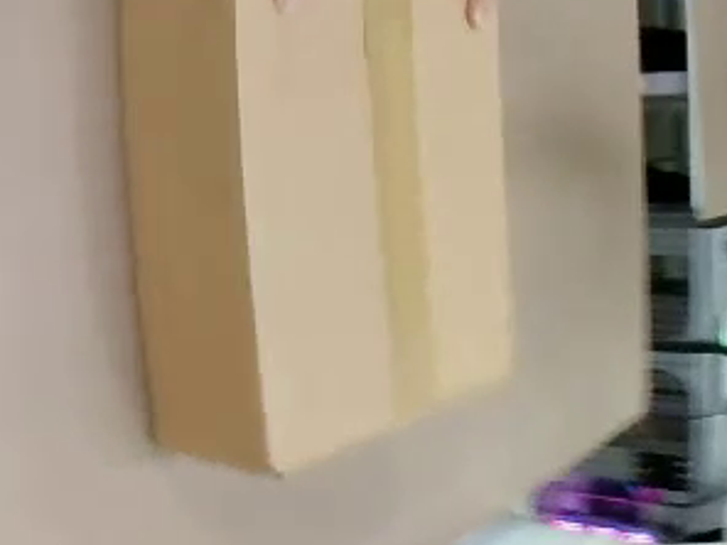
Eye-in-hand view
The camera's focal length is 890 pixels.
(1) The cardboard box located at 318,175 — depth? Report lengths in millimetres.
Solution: Close to 483 mm.
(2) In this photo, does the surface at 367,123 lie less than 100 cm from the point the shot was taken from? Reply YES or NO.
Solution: YES.
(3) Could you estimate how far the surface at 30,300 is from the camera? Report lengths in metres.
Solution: About 0.461 m from the camera.
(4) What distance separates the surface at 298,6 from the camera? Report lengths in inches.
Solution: Roughly 18.4 in.
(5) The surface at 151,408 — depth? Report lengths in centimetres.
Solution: It's about 52.0 cm away.
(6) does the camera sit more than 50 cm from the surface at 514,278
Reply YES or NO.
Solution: YES.
